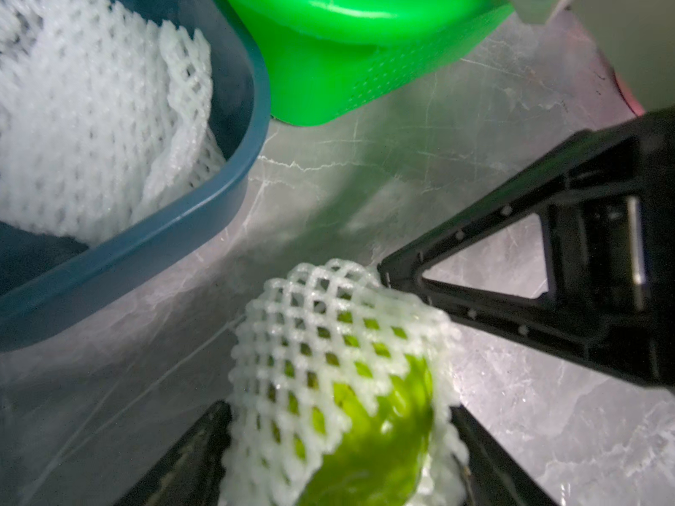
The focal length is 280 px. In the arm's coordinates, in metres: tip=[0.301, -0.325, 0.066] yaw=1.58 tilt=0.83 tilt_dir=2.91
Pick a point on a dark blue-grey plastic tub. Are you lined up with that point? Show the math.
Dark blue-grey plastic tub: at (41, 289)
Where the gripper would land if lowered vertically: (342, 415)
Offset right in the picture: about -0.084 m
Offset up in the picture: about 0.033 m
Picture right, in the arm's axes = (cos(yaw), sin(yaw)) = (cos(1.58), sin(1.58)) = (-0.009, 1.000)
Picture up, in the arm's axes = (-sin(yaw), cos(yaw)) = (-1.000, -0.009)
Move = offset right * picture right + offset up * picture up = -0.084 * (-0.009, 1.000) + 0.033 * (-1.000, -0.009) = (-0.032, -0.084) m
Target = tip + move = (0.301, -0.325) + (-0.032, -0.084) = (0.269, -0.409) m
Length of the move = sqrt((-0.032)^2 + (-0.084)^2) = 0.090 m
Lined up (within 0.02 m)? 0.090 >= 0.02, so no
